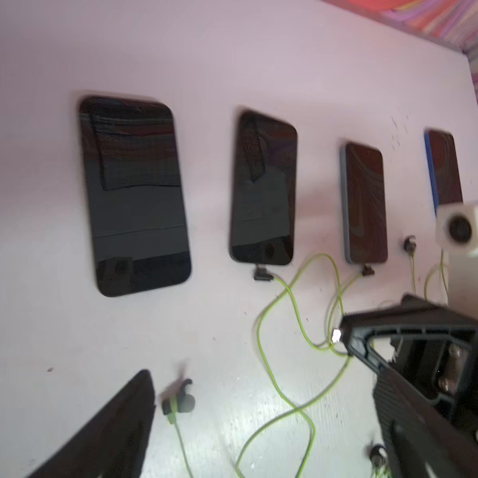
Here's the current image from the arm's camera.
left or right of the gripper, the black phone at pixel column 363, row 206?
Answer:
Right.
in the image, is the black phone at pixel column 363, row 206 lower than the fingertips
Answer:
No.
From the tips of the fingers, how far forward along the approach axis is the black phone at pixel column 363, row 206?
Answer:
About 260 mm.
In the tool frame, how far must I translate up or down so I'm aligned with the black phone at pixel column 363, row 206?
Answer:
Down 37 mm.
